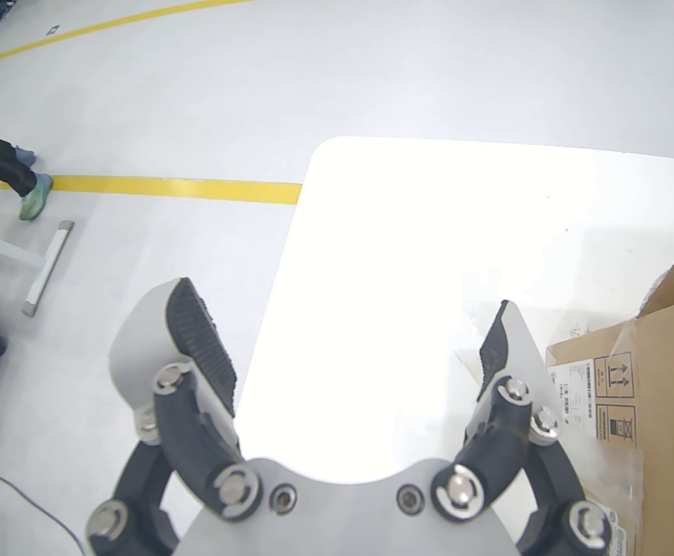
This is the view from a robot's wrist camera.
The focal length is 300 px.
the surface at (79, 393) distance from viewpoint (cm)	113.9
depth reading for the surface at (257, 148) (cm)	138.4
est. distance the surface at (79, 393) to the surface at (38, 518) (cm)	47.6
the surface at (483, 280) depth (from camera) (cm)	38.6
camera range to the surface at (366, 118) (cm)	132.5
the surface at (398, 107) vs the surface at (561, 363) closest	surface at (561, 363)
